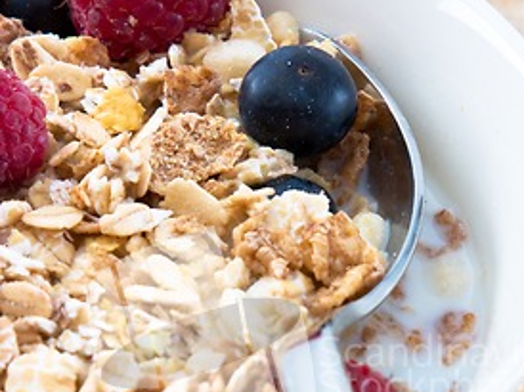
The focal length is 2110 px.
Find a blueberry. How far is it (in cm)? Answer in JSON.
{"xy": [299, 100], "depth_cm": 24.9}
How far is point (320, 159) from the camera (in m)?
0.26
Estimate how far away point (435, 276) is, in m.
0.25
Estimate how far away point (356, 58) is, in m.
0.27
